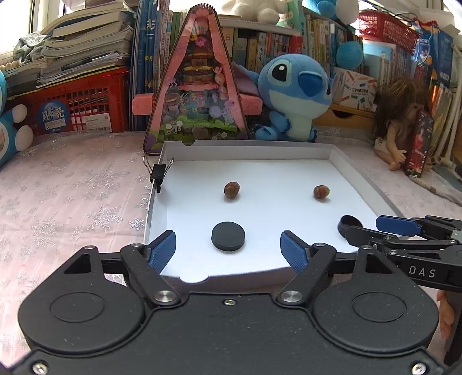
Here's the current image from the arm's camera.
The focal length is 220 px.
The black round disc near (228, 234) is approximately 32 mm in width.
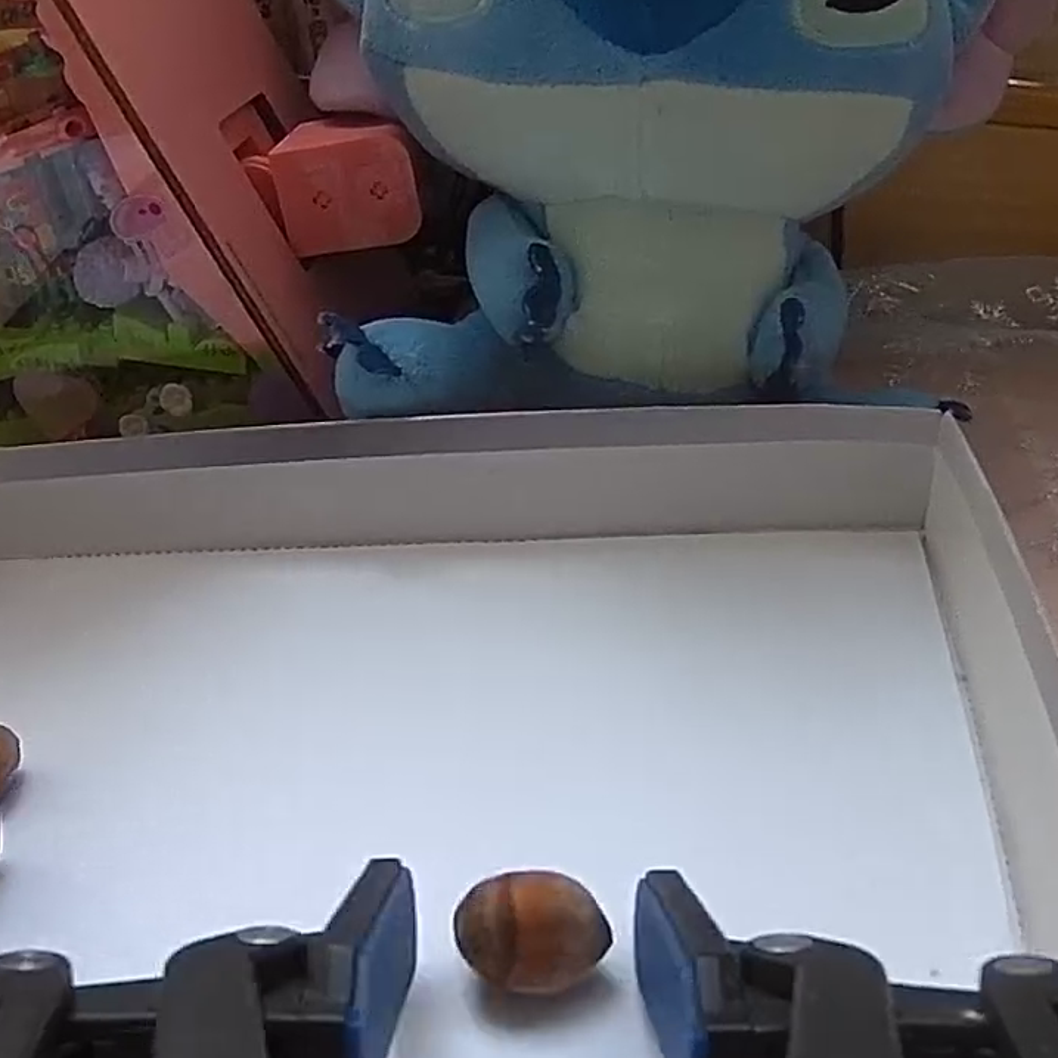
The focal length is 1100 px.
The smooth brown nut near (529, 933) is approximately 24 mm in width.
